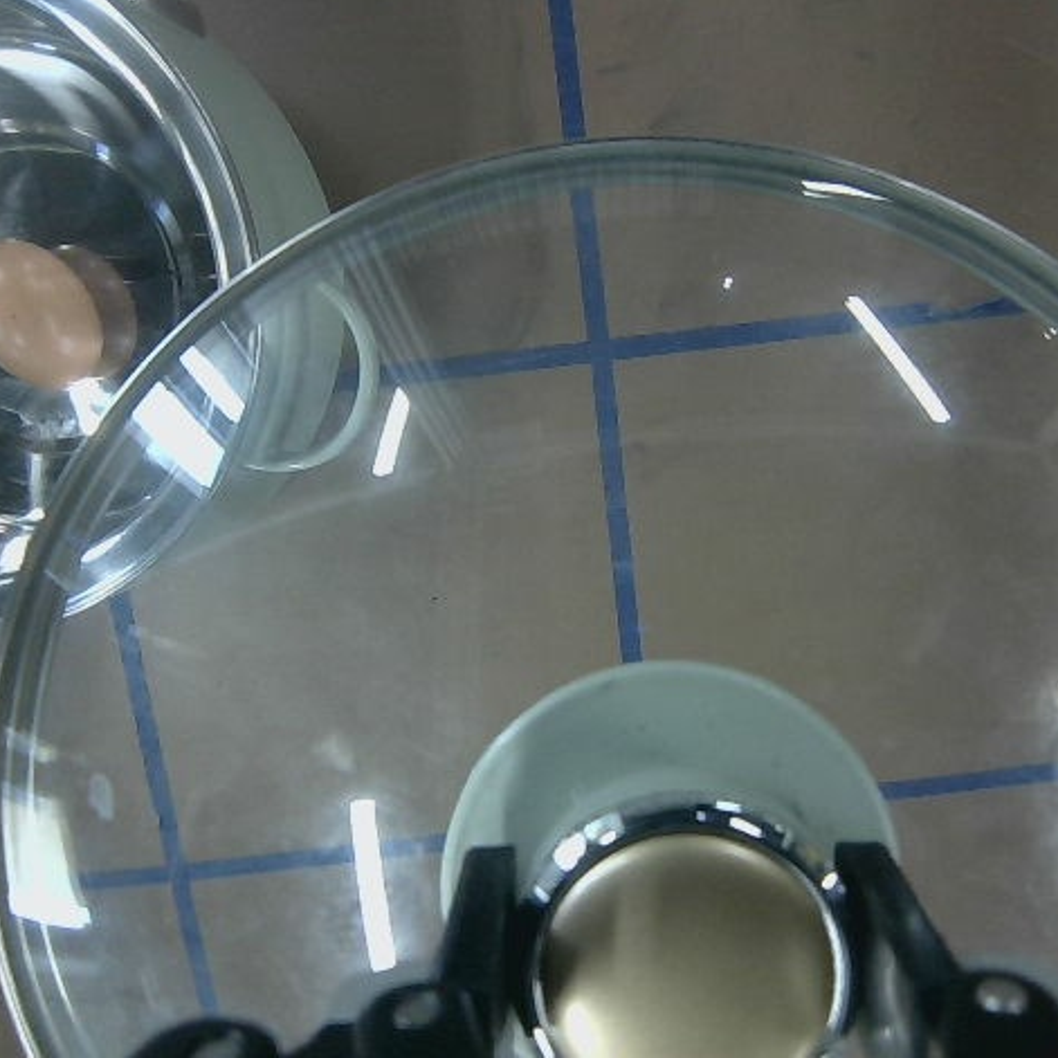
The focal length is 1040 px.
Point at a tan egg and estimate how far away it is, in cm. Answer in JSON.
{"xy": [34, 315], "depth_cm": 39.9}
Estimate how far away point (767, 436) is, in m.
0.479
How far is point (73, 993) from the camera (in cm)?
19.9
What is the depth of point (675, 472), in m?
0.482
